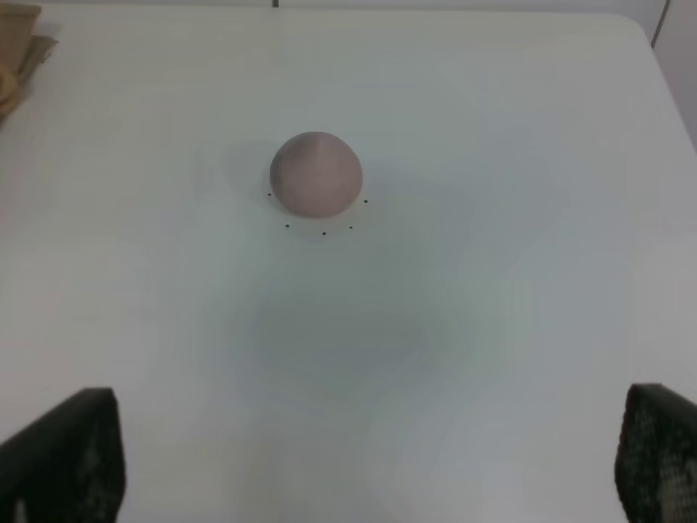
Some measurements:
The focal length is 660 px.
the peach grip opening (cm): 7
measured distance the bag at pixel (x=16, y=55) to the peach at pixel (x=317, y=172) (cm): 33
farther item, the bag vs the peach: bag
